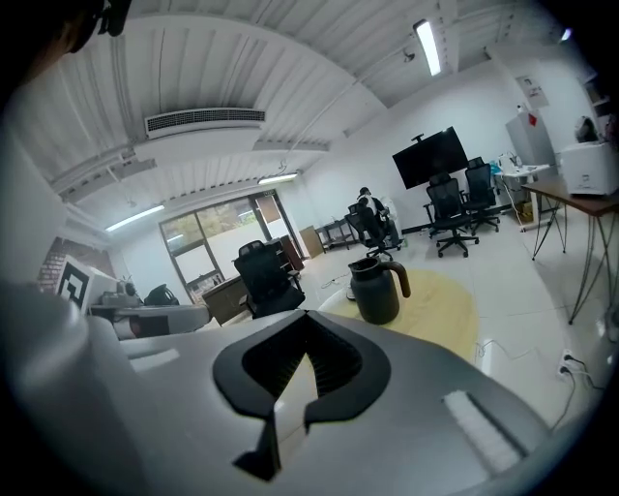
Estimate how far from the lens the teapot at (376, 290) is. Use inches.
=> Roughly 14.7 in from the viewpoint.
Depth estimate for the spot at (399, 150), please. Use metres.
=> That's 2.471 m.
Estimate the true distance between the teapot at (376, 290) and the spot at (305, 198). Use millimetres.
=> 4791 mm
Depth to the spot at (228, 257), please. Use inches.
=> Looks like 141.8 in.
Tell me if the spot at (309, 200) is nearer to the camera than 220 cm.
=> No.
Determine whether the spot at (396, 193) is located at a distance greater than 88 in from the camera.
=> Yes.
